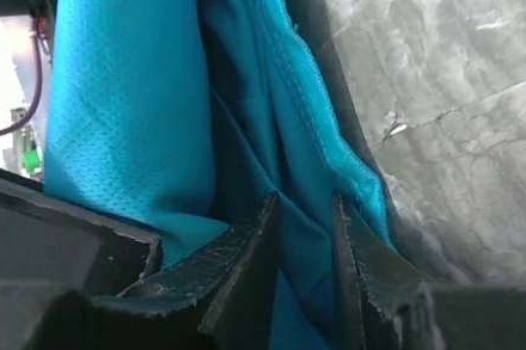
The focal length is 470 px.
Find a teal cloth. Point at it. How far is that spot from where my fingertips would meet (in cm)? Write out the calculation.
Where the fingertips would meet: pixel (304, 205), depth ≈ 14.9 cm
Teal cloth: pixel (190, 110), depth ≈ 13.3 cm
Forward = object depth − fingertip depth = 13.3 − 14.9 = -1.6 cm
Right of the fingertips ≈ -3.2 cm
Down from the fingertips ≈ -2.9 cm
Straight-line distance = √(forward² + right² + down²) = √((-1.6)² + (-3.2)² + (-2.9)²) = 4.6 cm
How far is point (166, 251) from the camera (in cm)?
11.3
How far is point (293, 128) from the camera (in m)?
0.146
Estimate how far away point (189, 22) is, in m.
0.137
